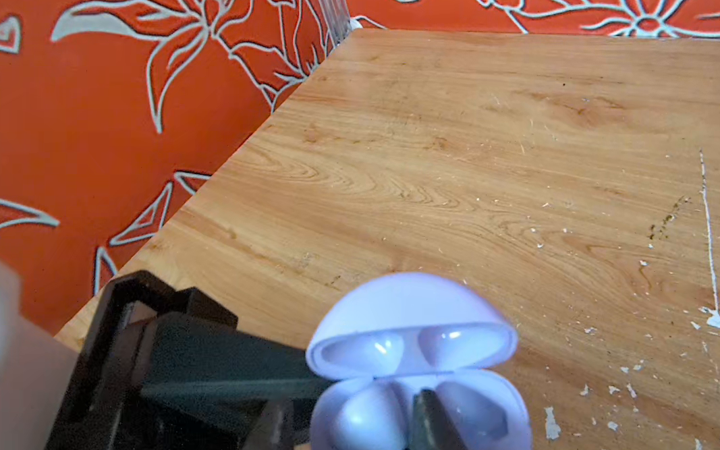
Check whether the camera can see a lavender charging case.
Answer:
Yep
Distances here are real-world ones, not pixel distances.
Let me check the distance from the point at (548, 270) to the point at (331, 277). Spell it out.
Answer:
Eight inches
Am I right that the point at (135, 94) is closer to the camera than the point at (258, 398), or not?
Answer:
Nope
